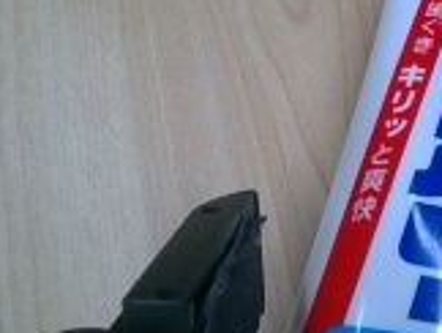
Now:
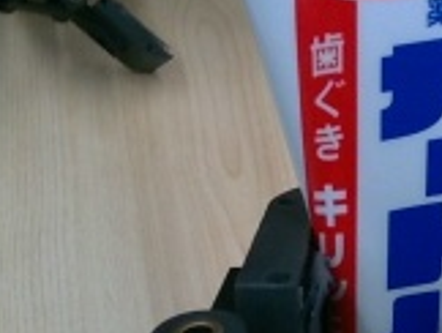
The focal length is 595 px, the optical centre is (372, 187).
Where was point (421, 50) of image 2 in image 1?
moved
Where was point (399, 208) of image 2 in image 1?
moved
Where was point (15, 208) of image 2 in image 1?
out of view
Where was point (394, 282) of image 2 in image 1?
moved
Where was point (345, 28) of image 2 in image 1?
moved
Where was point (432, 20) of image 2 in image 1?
moved
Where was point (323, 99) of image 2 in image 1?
moved
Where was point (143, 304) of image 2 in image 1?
[138, 253]
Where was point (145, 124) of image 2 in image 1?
out of view
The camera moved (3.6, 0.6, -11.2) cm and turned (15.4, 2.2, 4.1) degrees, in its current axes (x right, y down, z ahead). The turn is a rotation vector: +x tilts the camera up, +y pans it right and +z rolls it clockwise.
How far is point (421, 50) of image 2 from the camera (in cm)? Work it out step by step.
Match in image 1: it moved, so can't triangulate
Depth by eye ~ 6.8 cm
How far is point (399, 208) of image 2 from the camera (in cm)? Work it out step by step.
Match in image 1: it moved, so can't triangulate
Depth by eye ~ 7.7 cm
